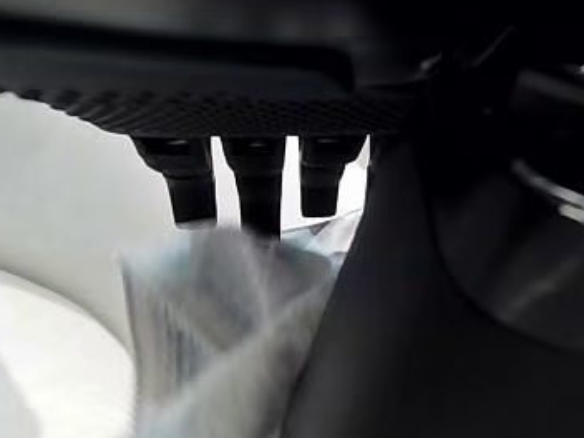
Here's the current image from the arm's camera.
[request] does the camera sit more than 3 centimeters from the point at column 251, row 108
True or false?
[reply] true
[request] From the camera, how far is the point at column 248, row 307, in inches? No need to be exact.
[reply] The camera is 4 inches from the point at column 248, row 307.
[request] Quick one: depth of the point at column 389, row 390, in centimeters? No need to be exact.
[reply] About 7 centimeters.
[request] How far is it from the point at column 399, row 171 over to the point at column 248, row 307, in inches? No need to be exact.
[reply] Approximately 2 inches.
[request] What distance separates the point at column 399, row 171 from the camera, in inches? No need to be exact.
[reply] It's roughly 3 inches from the lens.
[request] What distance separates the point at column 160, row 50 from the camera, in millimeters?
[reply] Approximately 61 millimeters.
